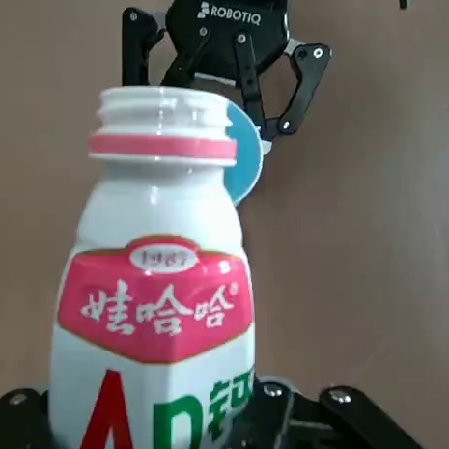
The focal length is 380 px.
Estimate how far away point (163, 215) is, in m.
0.09
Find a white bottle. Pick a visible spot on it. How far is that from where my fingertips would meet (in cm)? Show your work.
Where the fingertips would meet: at (175, 354), depth: about 15.6 cm
White bottle: at (152, 363), depth: about 8.4 cm
Forward = object depth - fingertip depth = 8.4 - 15.6 = -7.2 cm
Right of the fingertips: about -0.2 cm
Down from the fingertips: about -2.1 cm
Distance = sqrt(forward^2 + right^2 + down^2) = sqrt((-7.2)^2 + (-0.2)^2 + (-2.1)^2) = 7.5 cm
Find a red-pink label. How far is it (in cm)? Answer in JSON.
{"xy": [160, 299], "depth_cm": 8.5}
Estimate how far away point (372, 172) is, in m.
0.31
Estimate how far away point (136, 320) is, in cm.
8.5
